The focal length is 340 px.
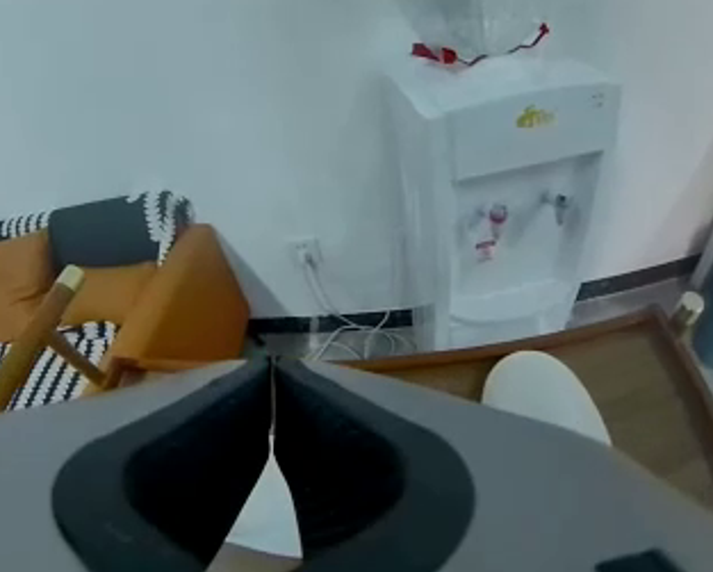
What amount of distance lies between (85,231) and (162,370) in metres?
0.738

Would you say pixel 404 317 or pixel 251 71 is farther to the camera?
pixel 404 317

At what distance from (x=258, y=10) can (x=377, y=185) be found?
1.535 feet

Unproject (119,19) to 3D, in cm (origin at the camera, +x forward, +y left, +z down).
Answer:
(46.3, 48.7, -54.7)

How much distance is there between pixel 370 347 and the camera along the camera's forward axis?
3.787ft

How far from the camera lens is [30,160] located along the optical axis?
0.704 meters

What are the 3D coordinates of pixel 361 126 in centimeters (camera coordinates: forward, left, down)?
(68.3, -2.0, -33.3)

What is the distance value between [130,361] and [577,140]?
664 millimetres

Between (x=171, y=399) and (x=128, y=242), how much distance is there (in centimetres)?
93.4

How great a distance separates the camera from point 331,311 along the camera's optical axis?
3.724 ft

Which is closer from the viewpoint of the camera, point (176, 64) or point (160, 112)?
point (176, 64)

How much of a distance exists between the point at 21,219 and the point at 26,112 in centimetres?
42.6

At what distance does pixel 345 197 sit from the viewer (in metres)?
0.817

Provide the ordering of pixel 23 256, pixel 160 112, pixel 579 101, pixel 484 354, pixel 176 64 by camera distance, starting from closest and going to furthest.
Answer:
pixel 484 354 < pixel 579 101 < pixel 176 64 < pixel 160 112 < pixel 23 256

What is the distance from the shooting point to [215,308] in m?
0.893

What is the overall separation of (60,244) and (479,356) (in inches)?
45.20

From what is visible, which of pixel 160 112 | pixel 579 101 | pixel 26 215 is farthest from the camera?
pixel 26 215

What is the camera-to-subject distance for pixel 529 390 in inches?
12.64

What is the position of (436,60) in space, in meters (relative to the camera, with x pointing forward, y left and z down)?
(0.428, -0.129, -0.311)

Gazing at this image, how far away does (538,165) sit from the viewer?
461 mm

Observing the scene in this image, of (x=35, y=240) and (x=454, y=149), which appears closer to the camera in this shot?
(x=454, y=149)

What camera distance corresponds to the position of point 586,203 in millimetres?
523

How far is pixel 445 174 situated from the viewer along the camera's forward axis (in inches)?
17.70
